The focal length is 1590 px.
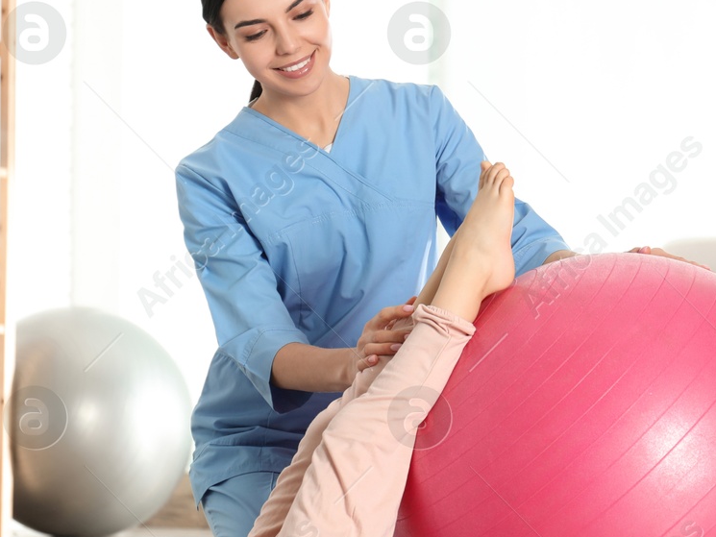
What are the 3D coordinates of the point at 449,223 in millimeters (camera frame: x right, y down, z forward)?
(140, -70, 2480)

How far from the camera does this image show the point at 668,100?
470 cm

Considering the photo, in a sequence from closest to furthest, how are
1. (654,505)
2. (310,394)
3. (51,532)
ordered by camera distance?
(654,505), (310,394), (51,532)

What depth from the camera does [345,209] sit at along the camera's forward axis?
7.65ft

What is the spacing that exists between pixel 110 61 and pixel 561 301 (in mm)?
3866

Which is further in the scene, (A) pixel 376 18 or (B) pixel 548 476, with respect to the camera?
(A) pixel 376 18

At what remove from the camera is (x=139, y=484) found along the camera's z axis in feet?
14.9

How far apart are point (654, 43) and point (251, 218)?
2.68 metres

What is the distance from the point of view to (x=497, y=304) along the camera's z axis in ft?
6.20

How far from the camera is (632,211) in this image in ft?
15.5

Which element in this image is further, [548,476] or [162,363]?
[162,363]

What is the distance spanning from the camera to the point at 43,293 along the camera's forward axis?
537cm

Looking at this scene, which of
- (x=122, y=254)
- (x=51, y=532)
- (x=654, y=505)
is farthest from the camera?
(x=122, y=254)

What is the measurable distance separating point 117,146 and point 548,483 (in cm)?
394

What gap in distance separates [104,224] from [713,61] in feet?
6.93

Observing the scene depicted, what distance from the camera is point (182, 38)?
5337mm

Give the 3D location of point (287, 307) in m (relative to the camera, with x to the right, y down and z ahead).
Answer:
(-0.10, 0.06, 2.37)

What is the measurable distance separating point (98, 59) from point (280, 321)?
3456 mm

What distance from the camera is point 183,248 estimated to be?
525 centimetres

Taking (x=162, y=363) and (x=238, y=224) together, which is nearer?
(x=238, y=224)

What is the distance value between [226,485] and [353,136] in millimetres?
547

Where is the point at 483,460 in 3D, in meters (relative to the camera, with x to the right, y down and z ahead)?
(0.14, 0.21, 1.76)

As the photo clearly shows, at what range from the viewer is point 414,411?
1.83m
